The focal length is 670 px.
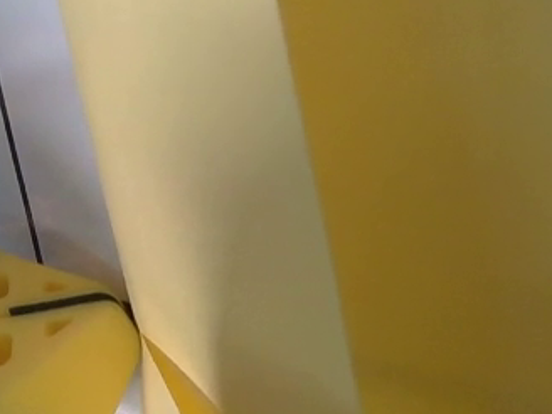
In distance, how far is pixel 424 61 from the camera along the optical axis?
7.9 centimetres

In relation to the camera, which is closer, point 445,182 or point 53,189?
point 445,182

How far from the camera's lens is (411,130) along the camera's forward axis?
0.082m

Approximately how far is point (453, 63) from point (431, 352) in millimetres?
37

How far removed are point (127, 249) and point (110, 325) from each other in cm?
1.6

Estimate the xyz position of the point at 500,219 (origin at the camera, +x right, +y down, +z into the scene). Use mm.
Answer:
(25, 1, 77)

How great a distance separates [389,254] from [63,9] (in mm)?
87

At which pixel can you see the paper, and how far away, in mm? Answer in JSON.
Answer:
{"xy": [423, 101], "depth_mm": 80}

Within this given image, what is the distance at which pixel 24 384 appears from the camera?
11.8 cm

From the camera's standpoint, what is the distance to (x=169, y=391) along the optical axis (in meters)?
0.138

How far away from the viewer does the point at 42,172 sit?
0.539ft

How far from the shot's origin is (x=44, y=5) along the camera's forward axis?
142 mm

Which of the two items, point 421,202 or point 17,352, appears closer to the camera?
point 421,202

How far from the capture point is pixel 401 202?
8.6 centimetres

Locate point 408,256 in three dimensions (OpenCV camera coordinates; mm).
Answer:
(17, 6, 88)

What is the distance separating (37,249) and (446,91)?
0.134m

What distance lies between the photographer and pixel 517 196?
2.96 inches

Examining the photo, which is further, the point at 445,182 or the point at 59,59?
the point at 59,59
